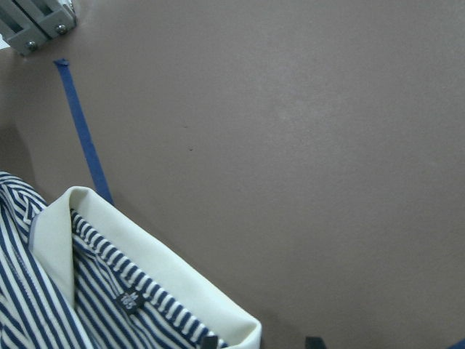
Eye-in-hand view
The small dark label seen at (131,299) is roughly 13 millimetres across.
The straight-line distance between the fabric seen at (89,281) and the small dark label seen at (131,299) is 36 millimetres.
The photo places the small dark label seen at (131,299) at a depth of 206 millimetres.
The distance between the lens and the fabric seen at (89,281) is 222 millimetres.
